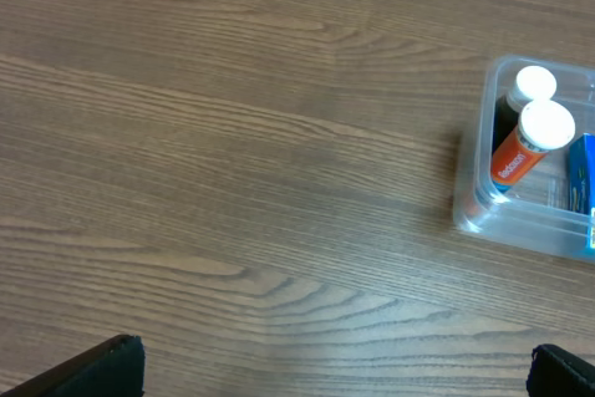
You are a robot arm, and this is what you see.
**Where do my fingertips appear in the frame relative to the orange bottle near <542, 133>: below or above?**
Below

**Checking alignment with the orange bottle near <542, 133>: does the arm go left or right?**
Right

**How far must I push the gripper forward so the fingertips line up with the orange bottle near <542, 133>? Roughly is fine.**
~17 centimetres

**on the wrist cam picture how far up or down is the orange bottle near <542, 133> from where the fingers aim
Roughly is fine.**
1 centimetre up

